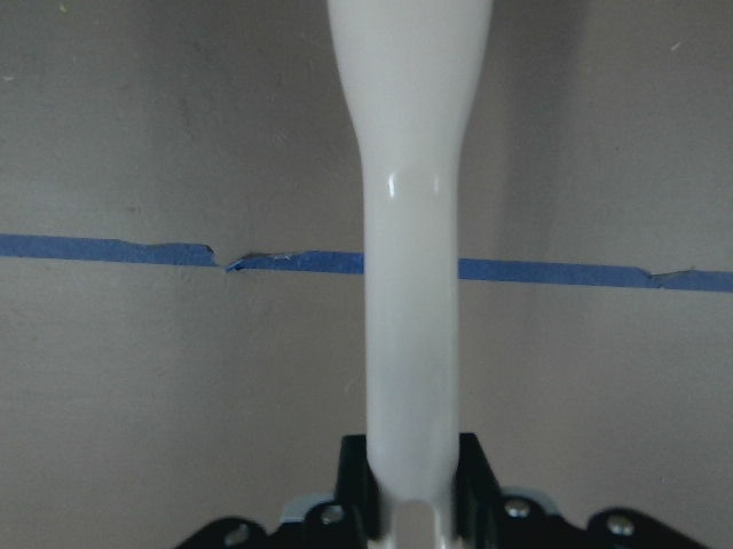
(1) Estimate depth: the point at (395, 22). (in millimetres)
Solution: 124 mm.
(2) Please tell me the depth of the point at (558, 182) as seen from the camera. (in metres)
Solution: 0.217 m.
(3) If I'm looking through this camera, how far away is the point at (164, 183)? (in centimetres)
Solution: 21.2 cm.
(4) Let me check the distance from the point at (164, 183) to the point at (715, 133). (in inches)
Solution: 8.7 in.
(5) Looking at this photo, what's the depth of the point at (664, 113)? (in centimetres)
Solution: 20.8 cm.
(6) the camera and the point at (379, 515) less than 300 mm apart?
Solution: Yes.
